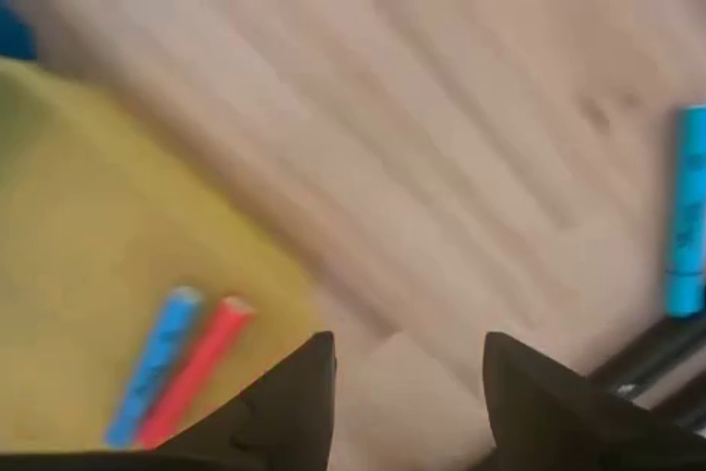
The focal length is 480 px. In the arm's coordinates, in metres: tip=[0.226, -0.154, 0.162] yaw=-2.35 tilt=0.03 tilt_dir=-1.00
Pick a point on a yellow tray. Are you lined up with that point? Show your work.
Yellow tray: pixel (58, 221)
Spot straight below the gripper: (383, 204)
Error right in the image ≈ -0.184 m
Error up in the image ≈ -0.009 m
Image right, in the arm's axes = (cos(yaw), sin(yaw)) = (cos(-2.35), sin(-2.35)) = (-0.703, -0.711)
Image up, in the arm's axes = (-sin(yaw), cos(yaw)) = (0.711, -0.703)
Move = error right * image right + error up * image up = -0.184 * (-0.703, -0.711) + (-0.009) * (0.711, -0.703) = (0.123, 0.137) m
Target = tip + move = (0.226, -0.154) + (0.123, 0.137) = (0.349, -0.017) m
Length of the move = sqrt(0.123^2 + 0.137^2) = 0.184 m
Lined up (within 0.02 m)? 0.184 >= 0.02, so no
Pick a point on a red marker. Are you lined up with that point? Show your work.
Red marker: pixel (233, 313)
Spot straight below the gripper: (383, 204)
Error right in the image ≈ -0.086 m
Error up in the image ≈ -0.060 m
Image right, in the arm's axes = (cos(yaw), sin(yaw)) = (cos(-2.35), sin(-2.35)) = (-0.703, -0.711)
Image up, in the arm's axes = (-sin(yaw), cos(yaw)) = (0.711, -0.703)
Move = error right * image right + error up * image up = -0.086 * (-0.703, -0.711) + (-0.060) * (0.711, -0.703) = (0.018, 0.103) m
Target = tip + move = (0.226, -0.154) + (0.018, 0.103) = (0.244, -0.051) m
Length of the move = sqrt(0.018^2 + 0.103^2) = 0.105 m
Lined up (within 0.02 m)? 0.105 >= 0.02, so no
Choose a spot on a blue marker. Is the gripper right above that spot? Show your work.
Blue marker: pixel (700, 118)
Spot straight below the gripper: (383, 204)
Error right in the image ≈ 0.164 m
Error up in the image ≈ 0.048 m
Image right, in the arm's axes = (cos(yaw), sin(yaw)) = (cos(-2.35), sin(-2.35)) = (-0.703, -0.711)
Image up, in the arm's axes = (-sin(yaw), cos(yaw)) = (0.711, -0.703)
Move = error right * image right + error up * image up = 0.164 * (-0.703, -0.711) + 0.048 * (0.711, -0.703) = (-0.081, -0.150) m
Target = tip + move = (0.226, -0.154) + (-0.081, -0.150) = (0.145, -0.304) m
Length of the move = sqrt((-0.081)^2 + (-0.150)^2) = 0.170 m
Lined up (within 0.02 m)? 0.170 >= 0.02, so no
